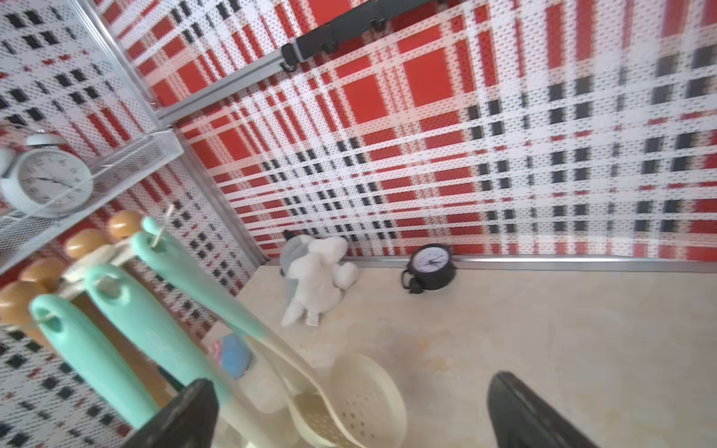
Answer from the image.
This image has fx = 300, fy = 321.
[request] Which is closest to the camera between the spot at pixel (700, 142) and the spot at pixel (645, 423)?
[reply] It looks like the spot at pixel (645, 423) is nearer.
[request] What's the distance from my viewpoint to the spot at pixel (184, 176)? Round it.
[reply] Somewhere near 79 cm.
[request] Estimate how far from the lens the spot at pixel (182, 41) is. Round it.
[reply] Maybe 59 cm.
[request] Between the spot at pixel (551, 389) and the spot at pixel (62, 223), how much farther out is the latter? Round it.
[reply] That's about 12 cm.
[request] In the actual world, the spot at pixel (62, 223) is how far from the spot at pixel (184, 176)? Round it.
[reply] I get 30 cm.
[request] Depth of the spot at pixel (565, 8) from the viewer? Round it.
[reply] About 38 cm from the camera.
